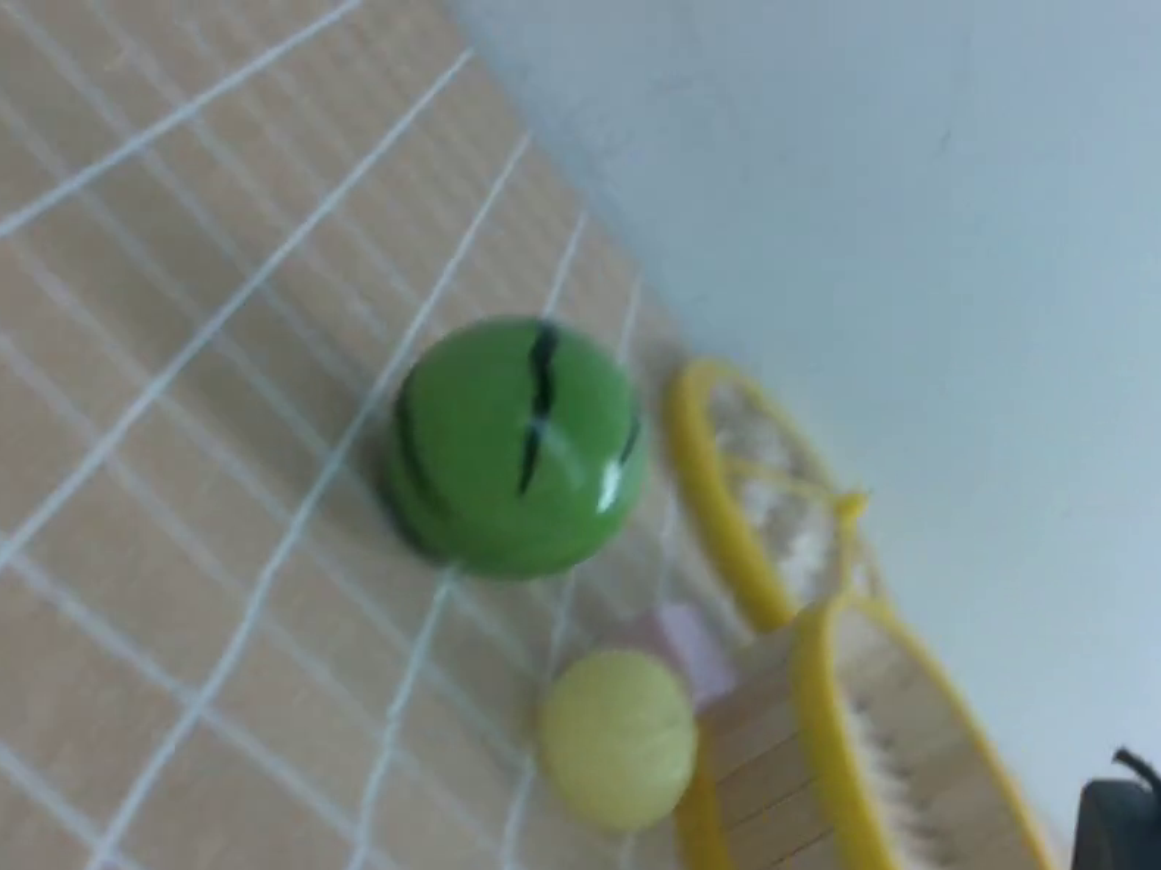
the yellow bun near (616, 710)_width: 4.6 cm
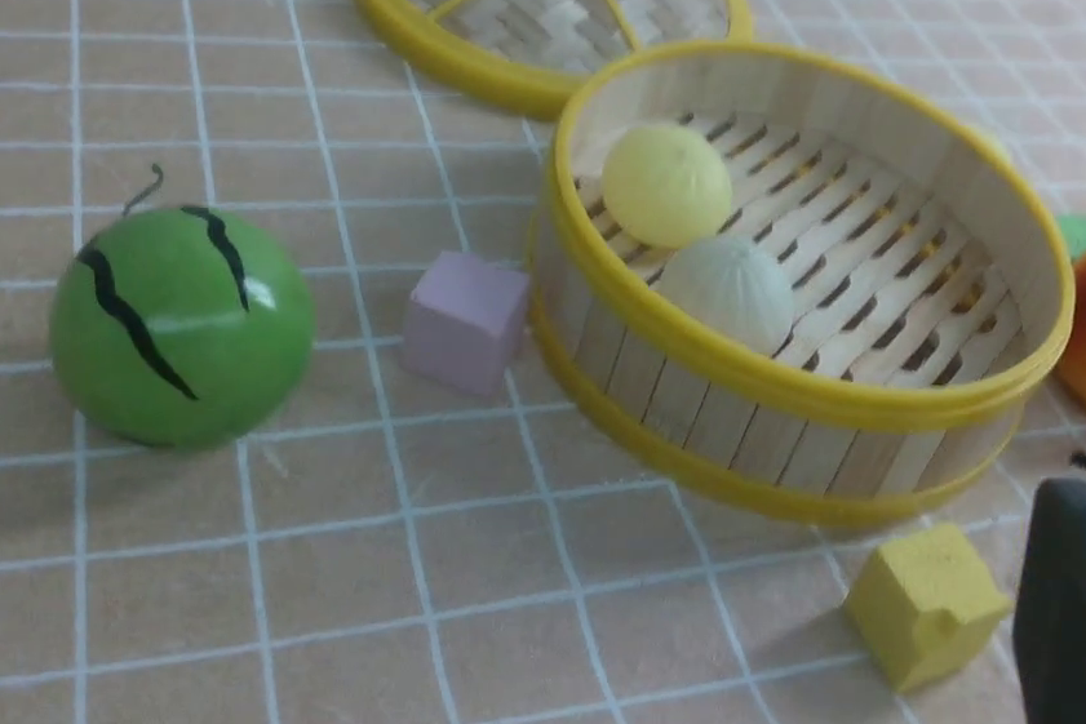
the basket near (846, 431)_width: 18.8 cm
